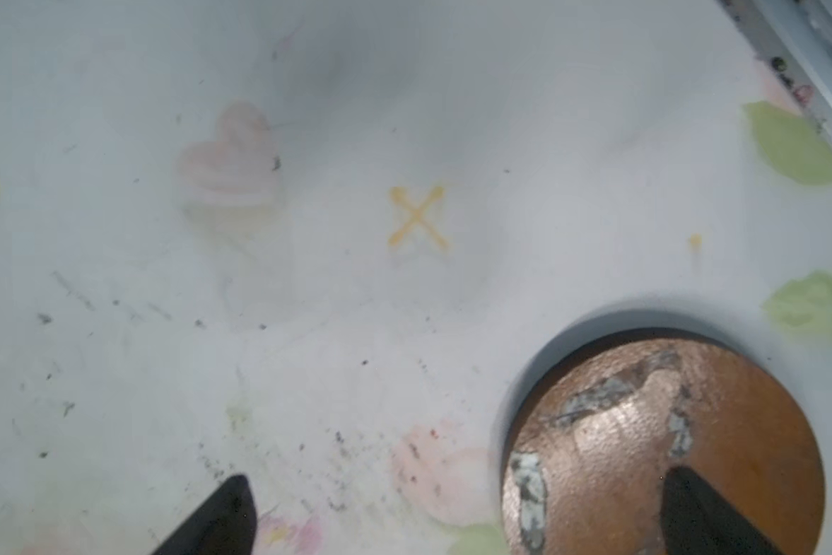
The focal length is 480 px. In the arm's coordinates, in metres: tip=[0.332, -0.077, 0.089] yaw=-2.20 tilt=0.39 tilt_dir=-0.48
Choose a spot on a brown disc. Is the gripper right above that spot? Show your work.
Brown disc: at (651, 402)
Spot straight below the gripper: (460, 353)
Offset right in the image ≈ 0.063 m
Offset up in the image ≈ -0.011 m
Image right, in the arm's axes = (cos(yaw), sin(yaw)) = (cos(-2.20), sin(-2.20)) = (-0.589, -0.808)
Image up, in the arm's axes = (-sin(yaw), cos(yaw)) = (0.808, -0.589)
Move = offset right × image right + offset up × image up = 0.063 × (-0.589, -0.808) + (-0.011) × (0.808, -0.589) = (-0.046, -0.044) m
New position = tip + move = (0.332, -0.077) + (-0.046, -0.044) = (0.286, -0.121) m
Distance to move = √((-0.046)² + (-0.044)²) = 0.064 m
Lined up (within 0.02 m)? 0.064 ≥ 0.02, so no
